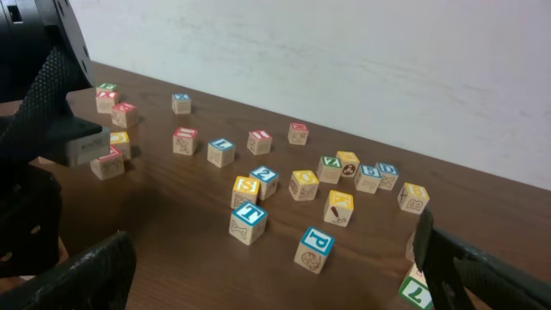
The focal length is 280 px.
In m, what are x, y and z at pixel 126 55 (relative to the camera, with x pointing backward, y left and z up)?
(-0.684, 0.360, 0.243)

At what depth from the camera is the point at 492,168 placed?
22.48 inches

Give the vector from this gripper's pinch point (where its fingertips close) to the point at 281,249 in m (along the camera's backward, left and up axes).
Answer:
(-0.216, -0.009, -0.072)

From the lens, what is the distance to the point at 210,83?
65.5 cm

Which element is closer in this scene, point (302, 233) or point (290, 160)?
point (302, 233)

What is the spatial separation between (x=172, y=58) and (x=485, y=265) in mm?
700

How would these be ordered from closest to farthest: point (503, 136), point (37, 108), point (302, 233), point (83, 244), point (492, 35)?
point (37, 108) → point (83, 244) → point (302, 233) → point (492, 35) → point (503, 136)

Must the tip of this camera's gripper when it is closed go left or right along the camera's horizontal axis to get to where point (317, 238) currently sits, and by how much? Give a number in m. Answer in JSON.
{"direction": "right", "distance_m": 0.046}

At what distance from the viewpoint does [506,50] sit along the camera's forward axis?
47.6 centimetres

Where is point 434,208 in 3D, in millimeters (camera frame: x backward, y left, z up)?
(-432, -251, -86)

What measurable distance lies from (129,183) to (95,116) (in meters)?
0.21

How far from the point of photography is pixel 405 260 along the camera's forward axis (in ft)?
1.08

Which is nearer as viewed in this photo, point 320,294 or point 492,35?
point 320,294

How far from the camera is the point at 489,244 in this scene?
385mm

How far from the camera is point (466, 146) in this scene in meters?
0.56

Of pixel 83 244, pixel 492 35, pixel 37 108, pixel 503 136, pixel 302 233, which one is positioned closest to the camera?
pixel 37 108

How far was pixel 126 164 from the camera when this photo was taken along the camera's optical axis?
0.39 meters

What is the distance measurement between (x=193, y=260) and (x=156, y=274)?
36 mm

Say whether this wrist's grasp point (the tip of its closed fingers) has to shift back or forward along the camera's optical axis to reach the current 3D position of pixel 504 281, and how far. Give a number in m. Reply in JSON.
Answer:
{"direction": "back", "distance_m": 0.034}

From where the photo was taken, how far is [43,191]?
0.17m

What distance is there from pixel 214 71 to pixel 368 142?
377 mm

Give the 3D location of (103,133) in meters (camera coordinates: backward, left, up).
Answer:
(-0.231, 0.141, 0.017)

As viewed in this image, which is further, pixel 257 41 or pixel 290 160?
pixel 257 41

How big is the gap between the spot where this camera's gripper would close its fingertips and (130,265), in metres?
0.04

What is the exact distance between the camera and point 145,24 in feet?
2.09

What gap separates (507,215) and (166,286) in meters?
0.52

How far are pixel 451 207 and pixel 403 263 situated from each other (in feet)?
0.60
